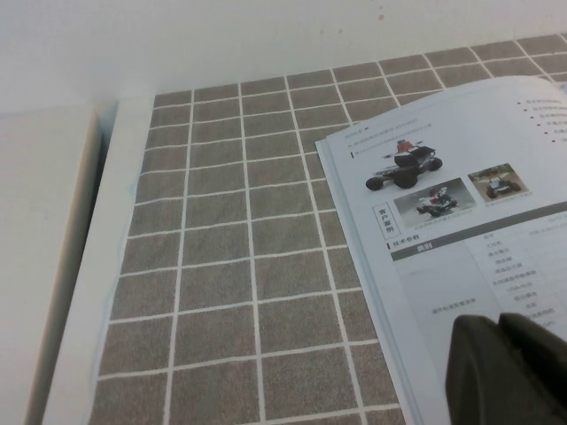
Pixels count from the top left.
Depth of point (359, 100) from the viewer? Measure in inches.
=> 21.2in
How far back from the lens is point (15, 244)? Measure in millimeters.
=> 415mm
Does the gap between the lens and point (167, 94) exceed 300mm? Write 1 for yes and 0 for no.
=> 1
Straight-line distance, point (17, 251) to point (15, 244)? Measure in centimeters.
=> 0.9cm
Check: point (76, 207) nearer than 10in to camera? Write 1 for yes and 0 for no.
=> 0
